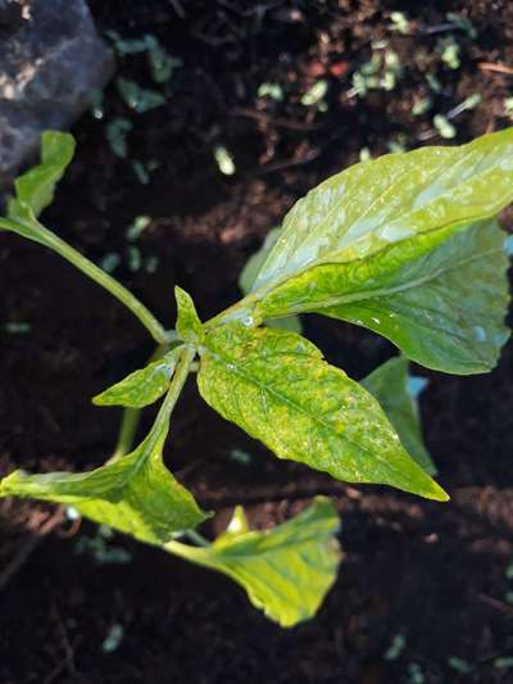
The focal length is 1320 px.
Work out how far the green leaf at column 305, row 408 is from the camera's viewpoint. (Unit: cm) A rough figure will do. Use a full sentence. The range from the camera to the green leaf at column 305, row 408 is 34 centimeters.
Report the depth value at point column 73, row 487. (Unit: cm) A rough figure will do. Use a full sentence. The depth of point column 73, row 487 is 37 centimeters.
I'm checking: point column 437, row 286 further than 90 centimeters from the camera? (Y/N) N
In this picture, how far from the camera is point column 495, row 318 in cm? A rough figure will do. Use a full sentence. The camera sees point column 495, row 318 at a depth of 43 centimeters.
